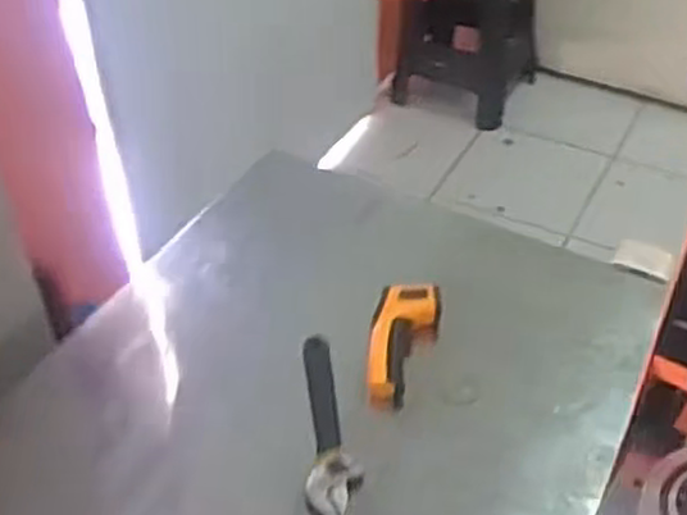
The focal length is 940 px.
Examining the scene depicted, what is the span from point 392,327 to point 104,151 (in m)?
1.048

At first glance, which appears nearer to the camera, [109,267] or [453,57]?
[109,267]

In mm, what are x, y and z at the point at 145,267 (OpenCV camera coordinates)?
(-434, 25, 2105)

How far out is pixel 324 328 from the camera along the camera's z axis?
1358 mm

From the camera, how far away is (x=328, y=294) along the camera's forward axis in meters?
1.318

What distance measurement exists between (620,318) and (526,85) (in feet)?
6.034

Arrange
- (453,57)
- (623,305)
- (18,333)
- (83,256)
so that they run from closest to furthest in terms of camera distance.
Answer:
(623,305), (18,333), (83,256), (453,57)

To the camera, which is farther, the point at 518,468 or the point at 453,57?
the point at 453,57

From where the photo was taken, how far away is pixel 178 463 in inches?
71.96

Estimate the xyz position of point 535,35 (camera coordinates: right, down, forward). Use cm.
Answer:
(56.8, -65.1, 281.0)

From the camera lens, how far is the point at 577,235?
102.91 inches

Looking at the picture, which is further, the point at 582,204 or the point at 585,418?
the point at 582,204

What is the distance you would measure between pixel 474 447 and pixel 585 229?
1.728 metres

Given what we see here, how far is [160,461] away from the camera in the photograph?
1.824 m

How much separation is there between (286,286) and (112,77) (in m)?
0.777

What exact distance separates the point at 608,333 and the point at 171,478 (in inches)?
41.69

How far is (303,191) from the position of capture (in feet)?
4.145

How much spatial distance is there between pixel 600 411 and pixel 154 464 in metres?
1.064

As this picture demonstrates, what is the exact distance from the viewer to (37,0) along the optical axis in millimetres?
1637

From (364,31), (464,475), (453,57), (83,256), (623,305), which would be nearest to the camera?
(464,475)

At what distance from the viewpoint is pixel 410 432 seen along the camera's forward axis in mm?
984

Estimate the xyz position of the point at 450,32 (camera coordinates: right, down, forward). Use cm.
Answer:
(32.2, -66.5, 285.6)

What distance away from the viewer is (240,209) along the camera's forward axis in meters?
1.247
